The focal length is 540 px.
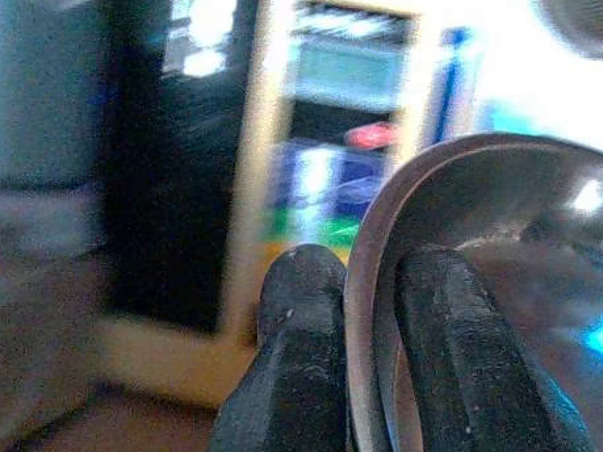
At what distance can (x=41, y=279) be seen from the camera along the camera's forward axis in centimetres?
26.7

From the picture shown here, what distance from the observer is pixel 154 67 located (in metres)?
0.334

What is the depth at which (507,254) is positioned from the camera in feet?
0.521

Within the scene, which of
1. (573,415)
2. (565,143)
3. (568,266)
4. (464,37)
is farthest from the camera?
(464,37)

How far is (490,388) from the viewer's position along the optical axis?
5.8cm

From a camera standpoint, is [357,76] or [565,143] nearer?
[565,143]

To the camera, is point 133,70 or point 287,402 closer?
point 287,402

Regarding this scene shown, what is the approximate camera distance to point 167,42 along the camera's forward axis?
1.089 ft

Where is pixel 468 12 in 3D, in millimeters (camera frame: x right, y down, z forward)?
(97, -123, 303)

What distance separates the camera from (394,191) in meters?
0.108

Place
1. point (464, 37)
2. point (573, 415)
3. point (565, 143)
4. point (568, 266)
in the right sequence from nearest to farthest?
point (573, 415) < point (565, 143) < point (568, 266) < point (464, 37)

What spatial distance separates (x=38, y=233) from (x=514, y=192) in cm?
23.8

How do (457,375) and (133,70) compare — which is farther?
(133,70)

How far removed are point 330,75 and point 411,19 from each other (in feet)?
0.185

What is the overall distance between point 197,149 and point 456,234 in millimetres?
222

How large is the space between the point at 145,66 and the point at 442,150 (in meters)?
0.260

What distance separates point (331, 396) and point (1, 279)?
9.46 inches

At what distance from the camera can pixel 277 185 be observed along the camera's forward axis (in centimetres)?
32.7

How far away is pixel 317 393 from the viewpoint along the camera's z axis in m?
0.062

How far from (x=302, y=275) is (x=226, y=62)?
264 millimetres

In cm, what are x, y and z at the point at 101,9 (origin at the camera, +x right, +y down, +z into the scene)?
(-11.2, -12.2, 31.2)

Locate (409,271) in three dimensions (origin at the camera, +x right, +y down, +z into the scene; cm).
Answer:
(1.8, 0.8, 8.8)

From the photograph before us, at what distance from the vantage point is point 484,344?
64mm
